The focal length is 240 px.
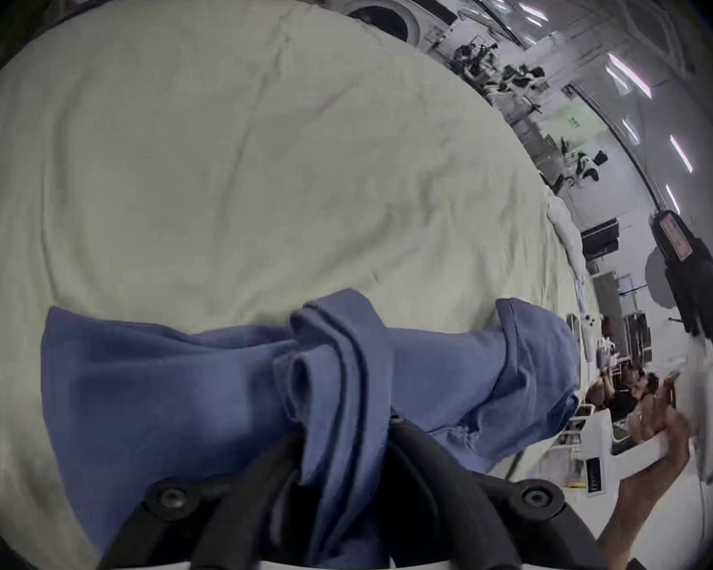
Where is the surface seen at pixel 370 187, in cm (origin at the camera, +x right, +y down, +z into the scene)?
(1.0, -7.3, 16.8)

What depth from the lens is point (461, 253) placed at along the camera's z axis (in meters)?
0.209

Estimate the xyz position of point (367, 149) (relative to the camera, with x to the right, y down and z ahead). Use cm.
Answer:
(1.0, -11.4, 18.0)

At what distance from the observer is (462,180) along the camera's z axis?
0.255m

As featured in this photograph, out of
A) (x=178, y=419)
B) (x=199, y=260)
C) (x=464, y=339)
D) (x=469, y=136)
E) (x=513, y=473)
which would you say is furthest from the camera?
(x=469, y=136)

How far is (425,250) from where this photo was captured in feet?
0.598

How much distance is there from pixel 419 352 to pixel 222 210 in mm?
135

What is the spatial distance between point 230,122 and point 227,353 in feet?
0.479

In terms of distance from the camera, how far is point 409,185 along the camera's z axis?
0.638 feet

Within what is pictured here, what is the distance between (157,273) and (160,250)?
1.2 centimetres

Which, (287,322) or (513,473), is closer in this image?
(287,322)

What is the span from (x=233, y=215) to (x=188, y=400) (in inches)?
3.62

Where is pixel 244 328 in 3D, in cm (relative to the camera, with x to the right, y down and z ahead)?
(-5.0, 1.9, 9.9)

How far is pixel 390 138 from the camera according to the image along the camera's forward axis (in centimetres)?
20.4

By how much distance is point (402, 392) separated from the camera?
124 mm

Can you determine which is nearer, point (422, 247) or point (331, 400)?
point (331, 400)

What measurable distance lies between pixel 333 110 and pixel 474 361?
233 mm

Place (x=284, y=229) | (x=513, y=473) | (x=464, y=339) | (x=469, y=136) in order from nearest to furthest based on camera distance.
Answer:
(x=284, y=229) → (x=464, y=339) → (x=513, y=473) → (x=469, y=136)

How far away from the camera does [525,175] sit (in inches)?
19.10

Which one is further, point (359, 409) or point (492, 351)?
point (492, 351)

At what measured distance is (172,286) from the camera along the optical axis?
86mm

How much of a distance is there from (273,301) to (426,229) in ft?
0.447

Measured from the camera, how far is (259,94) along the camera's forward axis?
0.140m
